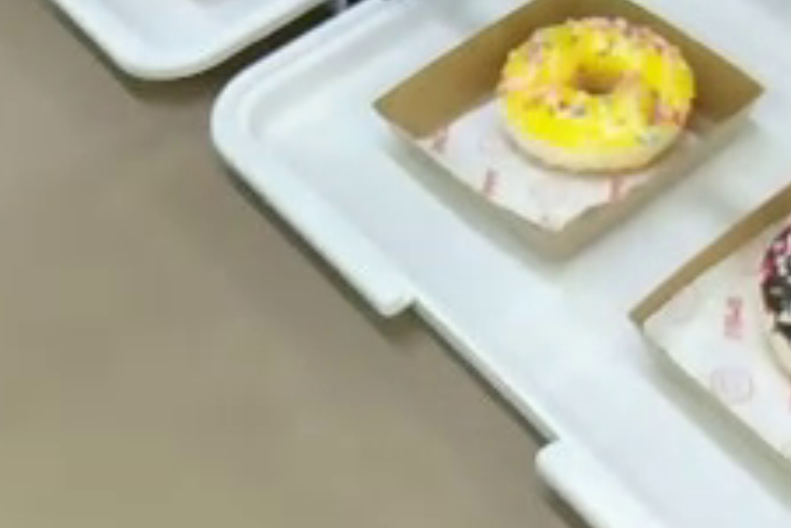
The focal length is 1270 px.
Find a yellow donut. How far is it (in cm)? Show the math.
Position in the image: (600, 96)
Endpoints: (502, 96), (691, 96)
Size in pixels = 691 - 502 = 189 px
Physical size ≈ 9.1 cm
Depth = focal length × physical size / size in pixels = 1270 × 9.1 / 189 = 61.1 cm
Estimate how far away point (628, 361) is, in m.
0.526
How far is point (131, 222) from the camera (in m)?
0.642
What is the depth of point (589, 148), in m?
0.570
